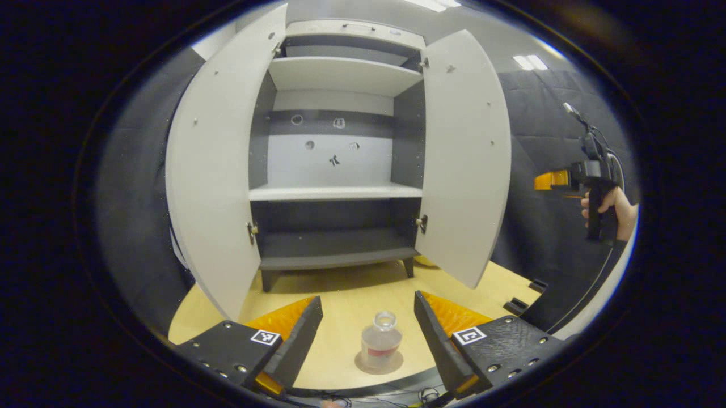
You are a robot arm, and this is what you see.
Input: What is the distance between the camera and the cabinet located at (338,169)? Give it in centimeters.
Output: About 69.0 cm
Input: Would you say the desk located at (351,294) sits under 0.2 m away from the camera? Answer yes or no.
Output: No
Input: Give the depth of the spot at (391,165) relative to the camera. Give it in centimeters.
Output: About 74.4 cm
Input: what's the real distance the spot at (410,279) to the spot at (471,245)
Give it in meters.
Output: About 0.275 m
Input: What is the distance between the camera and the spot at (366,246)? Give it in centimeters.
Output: About 53.1 cm
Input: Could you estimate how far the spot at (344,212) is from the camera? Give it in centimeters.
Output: About 70.7 cm
